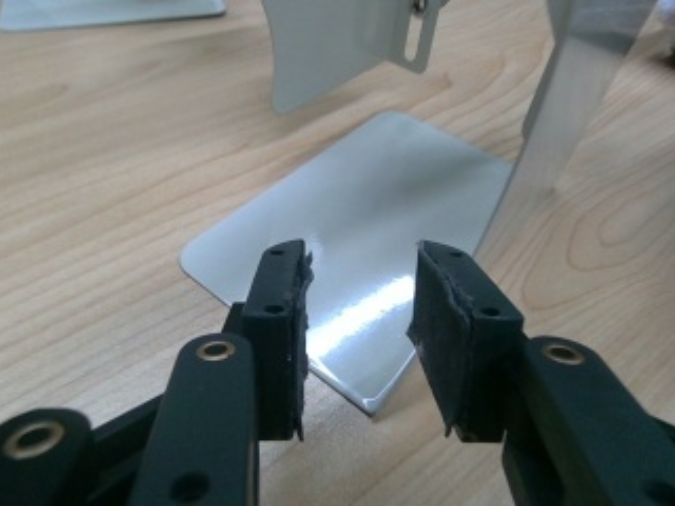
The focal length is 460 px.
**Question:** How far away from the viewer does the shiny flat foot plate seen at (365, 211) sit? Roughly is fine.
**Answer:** 18cm.

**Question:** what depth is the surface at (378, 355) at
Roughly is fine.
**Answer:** 14cm.

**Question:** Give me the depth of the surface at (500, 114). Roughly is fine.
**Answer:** 24cm.

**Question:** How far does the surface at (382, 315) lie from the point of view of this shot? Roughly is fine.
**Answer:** 15cm.

